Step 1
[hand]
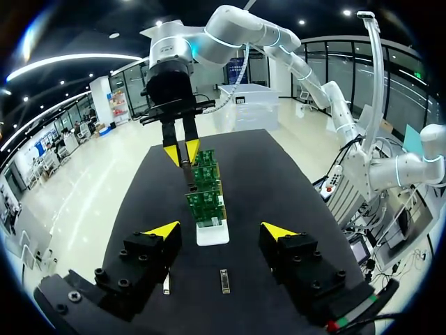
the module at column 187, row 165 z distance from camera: 22.5 cm.
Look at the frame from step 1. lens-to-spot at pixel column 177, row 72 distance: 16.0 cm.
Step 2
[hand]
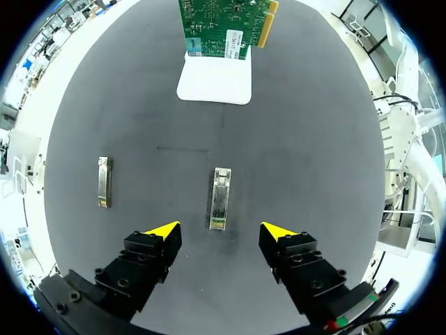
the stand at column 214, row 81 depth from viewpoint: 14.2 cm.
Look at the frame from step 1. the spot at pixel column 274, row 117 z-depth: 245.2 cm.
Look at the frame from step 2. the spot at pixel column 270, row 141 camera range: 14.5 cm.
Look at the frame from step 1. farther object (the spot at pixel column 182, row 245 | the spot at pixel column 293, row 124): The spot at pixel column 293, row 124.
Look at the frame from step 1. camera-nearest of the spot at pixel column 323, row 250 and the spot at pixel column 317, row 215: The spot at pixel column 323, row 250.
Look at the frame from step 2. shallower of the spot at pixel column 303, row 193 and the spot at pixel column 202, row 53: The spot at pixel column 202, row 53.
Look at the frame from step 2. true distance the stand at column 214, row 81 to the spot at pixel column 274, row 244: 16.2 cm.
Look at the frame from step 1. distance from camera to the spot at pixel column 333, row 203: 64.2 cm.
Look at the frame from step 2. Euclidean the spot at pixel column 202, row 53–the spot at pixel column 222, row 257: 20.3 cm.
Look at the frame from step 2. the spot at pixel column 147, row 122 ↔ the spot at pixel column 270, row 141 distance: 13.3 cm.
